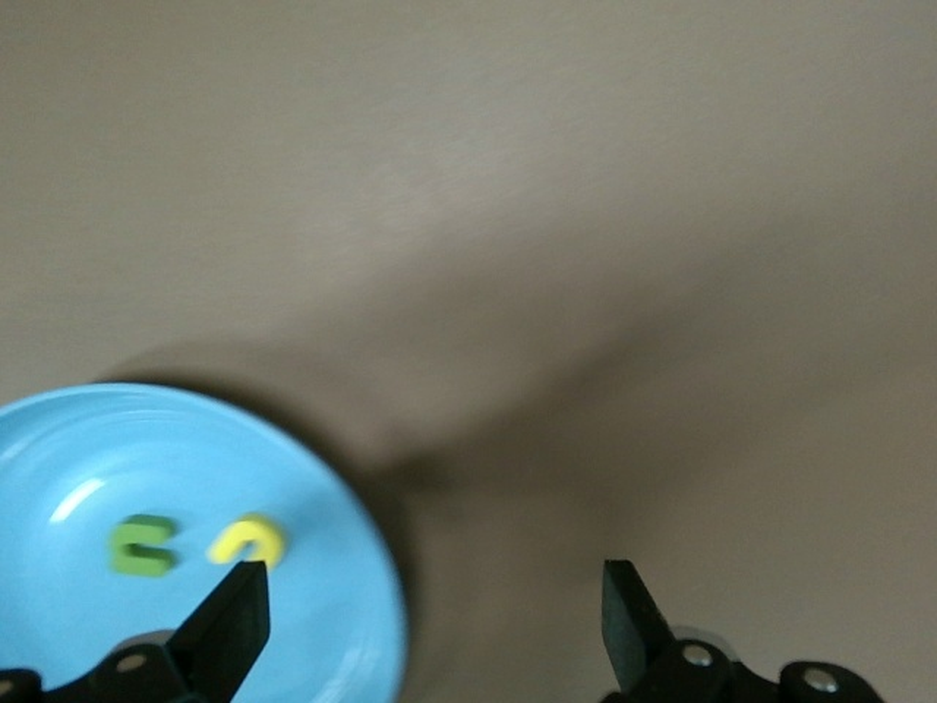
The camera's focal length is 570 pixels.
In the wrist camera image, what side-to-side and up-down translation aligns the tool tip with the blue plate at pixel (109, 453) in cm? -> 13.3 cm left, 2.0 cm up
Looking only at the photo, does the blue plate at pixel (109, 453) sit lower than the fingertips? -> no
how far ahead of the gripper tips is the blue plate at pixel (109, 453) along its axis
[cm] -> 5.9 cm
